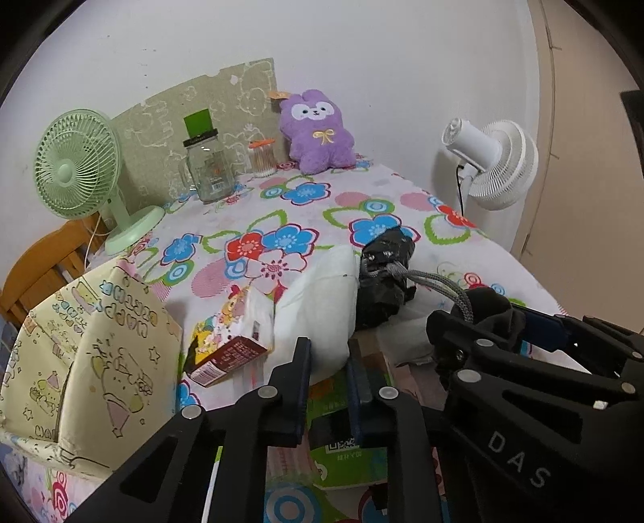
I'd like the distance from the camera to the spot at (325, 94). Report lengths in cm. Roughly is fine.

48 centimetres

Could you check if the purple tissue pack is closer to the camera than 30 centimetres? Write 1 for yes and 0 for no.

Not in frame

Where in the image can you see the small printed box?

(229, 342)

Give the depth of the white padded pack relative to the camera. Report lengths in cm. Roughly is fine.

13 centimetres

Quick one: depth of the purple plush rabbit in cm? Roughly is fine.

42 centimetres

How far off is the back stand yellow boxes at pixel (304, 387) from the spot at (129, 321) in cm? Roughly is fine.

Not in this picture

At which pixel can you see the folded black umbrella, and how far away, in cm?

(380, 271), 18 centimetres

